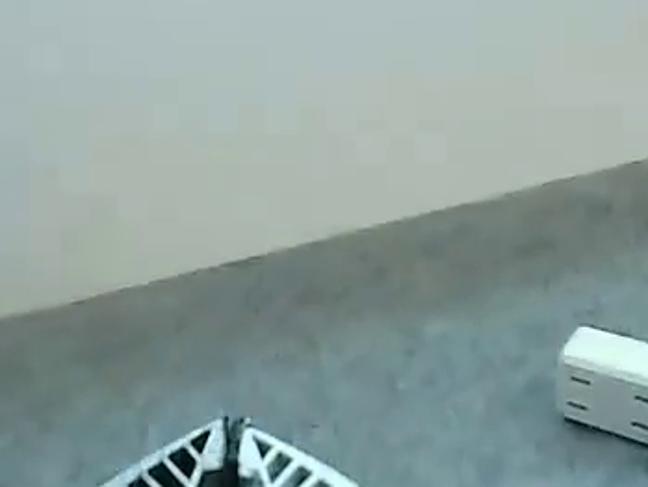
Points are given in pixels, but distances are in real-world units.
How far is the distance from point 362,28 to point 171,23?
0.093 meters

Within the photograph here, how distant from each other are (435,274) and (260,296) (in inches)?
3.58

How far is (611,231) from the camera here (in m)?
0.407

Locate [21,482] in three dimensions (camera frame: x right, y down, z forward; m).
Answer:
(-0.130, 0.102, 0.346)

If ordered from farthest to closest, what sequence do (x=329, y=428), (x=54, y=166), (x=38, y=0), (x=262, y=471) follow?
1. (x=54, y=166)
2. (x=38, y=0)
3. (x=329, y=428)
4. (x=262, y=471)

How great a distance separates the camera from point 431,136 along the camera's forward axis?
1.493ft

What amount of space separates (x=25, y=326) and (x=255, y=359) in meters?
0.168

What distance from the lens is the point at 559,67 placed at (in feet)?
1.461

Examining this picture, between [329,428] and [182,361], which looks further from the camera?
[182,361]

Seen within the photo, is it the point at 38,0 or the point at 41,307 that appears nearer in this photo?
the point at 38,0

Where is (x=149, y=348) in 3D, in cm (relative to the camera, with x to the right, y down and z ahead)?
(-8.8, 5.3, 41.7)

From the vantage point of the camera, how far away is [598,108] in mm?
456

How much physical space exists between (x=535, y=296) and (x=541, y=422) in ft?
0.274

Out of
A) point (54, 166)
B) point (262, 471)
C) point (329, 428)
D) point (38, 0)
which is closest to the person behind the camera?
point (262, 471)

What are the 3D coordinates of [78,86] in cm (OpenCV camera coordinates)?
(-12.2, -7.8, 41.8)

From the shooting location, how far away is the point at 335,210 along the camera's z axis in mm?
469

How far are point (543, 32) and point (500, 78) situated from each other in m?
0.029

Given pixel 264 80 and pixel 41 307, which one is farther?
pixel 41 307

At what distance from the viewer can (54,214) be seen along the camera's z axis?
17.76 inches

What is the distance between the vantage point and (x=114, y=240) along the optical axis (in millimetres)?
461

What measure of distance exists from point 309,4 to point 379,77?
5.1 centimetres

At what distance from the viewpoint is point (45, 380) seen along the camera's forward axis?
0.415m

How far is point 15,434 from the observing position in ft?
1.245
